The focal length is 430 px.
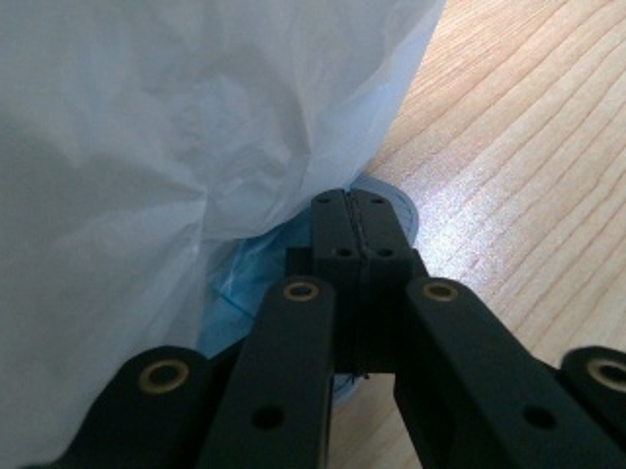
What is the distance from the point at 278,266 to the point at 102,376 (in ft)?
0.16

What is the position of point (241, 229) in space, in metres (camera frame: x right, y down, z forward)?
(-0.019, -0.001, 0.112)

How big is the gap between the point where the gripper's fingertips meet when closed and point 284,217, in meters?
0.02

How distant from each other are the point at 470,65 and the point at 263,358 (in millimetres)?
157

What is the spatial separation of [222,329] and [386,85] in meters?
0.08

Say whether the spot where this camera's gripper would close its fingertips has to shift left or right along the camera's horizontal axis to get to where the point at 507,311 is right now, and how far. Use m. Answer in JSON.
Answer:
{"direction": "right", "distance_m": 0.041}

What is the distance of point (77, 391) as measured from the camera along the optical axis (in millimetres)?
100

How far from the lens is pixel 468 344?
2.42 inches

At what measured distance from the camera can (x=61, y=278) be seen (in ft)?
0.34

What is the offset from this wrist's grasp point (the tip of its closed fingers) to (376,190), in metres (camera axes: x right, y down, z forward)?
(0.009, -0.016, 0.025)

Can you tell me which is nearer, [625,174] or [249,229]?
[249,229]

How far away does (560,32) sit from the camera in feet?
0.59

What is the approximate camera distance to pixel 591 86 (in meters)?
0.16

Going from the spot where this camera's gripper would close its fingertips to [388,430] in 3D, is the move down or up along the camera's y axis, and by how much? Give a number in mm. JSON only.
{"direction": "down", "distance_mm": 44}

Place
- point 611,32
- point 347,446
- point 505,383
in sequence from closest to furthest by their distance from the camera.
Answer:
point 505,383 → point 347,446 → point 611,32

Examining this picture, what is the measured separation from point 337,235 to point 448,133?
8.2cm

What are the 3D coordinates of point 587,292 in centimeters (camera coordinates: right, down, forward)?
(7.5, 1.6, 11.5)

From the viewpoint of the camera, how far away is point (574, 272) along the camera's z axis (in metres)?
0.12

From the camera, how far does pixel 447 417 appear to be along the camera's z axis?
2.39 inches

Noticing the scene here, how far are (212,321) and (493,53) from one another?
0.509ft

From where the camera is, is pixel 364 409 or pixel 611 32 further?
pixel 611 32

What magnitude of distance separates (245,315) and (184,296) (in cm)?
1.8

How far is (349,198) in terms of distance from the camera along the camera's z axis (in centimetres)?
11.2

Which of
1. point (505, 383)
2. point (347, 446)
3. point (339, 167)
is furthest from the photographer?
point (339, 167)

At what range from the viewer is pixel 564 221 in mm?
127

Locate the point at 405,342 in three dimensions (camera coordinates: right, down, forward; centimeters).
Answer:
(1.7, 2.0, 7.7)

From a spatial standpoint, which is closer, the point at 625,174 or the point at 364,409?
the point at 364,409
